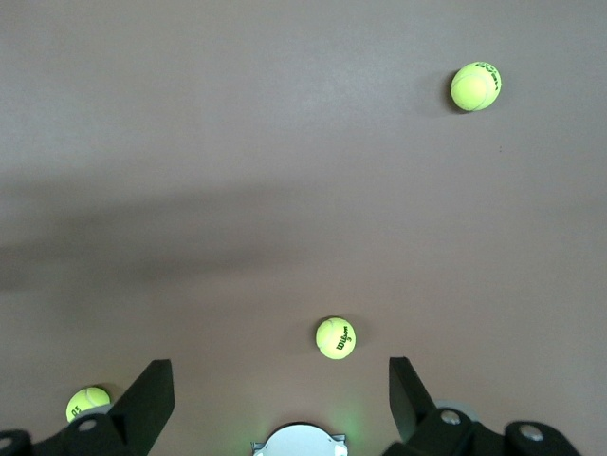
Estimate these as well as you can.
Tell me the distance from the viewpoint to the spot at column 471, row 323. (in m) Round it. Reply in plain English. The z-distance from the camera to the spot at column 471, row 323 is 0.67 m.
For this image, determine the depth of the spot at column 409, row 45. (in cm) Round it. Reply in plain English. The camera is separated from the spot at column 409, row 45 by 54 cm.
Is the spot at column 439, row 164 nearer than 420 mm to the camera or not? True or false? false
